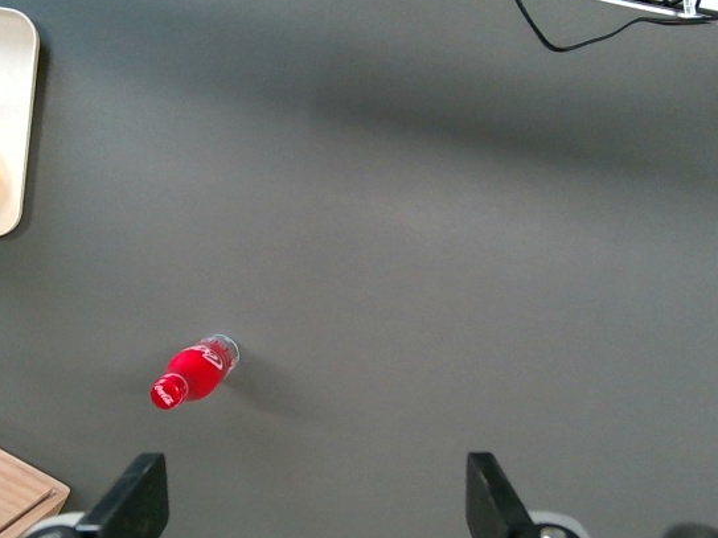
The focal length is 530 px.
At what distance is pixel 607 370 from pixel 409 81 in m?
0.43

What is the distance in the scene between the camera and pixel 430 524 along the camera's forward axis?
0.68 metres

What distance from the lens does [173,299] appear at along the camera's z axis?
64.8 centimetres

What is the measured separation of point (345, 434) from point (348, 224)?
0.27 m

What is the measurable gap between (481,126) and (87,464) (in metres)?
0.66

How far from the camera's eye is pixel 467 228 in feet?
2.12

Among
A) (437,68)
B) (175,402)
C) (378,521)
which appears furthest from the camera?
(378,521)

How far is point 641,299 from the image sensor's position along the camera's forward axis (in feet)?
2.14

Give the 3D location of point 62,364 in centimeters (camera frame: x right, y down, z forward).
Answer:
(-37.6, 12.1, 65.7)

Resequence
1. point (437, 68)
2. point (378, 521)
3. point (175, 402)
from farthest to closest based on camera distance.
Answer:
point (378, 521) → point (437, 68) → point (175, 402)

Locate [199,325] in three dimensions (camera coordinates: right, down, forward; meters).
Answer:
(-0.201, 0.071, 0.651)

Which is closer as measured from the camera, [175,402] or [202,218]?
[175,402]

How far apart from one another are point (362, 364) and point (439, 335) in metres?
0.10

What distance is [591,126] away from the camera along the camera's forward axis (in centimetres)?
63.8

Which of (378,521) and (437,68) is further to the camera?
(378,521)

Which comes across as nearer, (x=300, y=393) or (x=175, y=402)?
(x=175, y=402)

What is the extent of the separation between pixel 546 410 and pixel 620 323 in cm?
14.0

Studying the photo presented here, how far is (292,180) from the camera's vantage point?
639 millimetres

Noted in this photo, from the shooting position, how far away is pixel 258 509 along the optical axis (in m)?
0.68

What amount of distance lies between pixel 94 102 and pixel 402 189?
385 mm

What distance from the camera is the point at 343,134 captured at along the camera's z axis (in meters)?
0.64

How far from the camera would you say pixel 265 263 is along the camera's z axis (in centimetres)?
64.7

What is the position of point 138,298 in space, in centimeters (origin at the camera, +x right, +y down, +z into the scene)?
(-27.5, 3.6, 64.7)
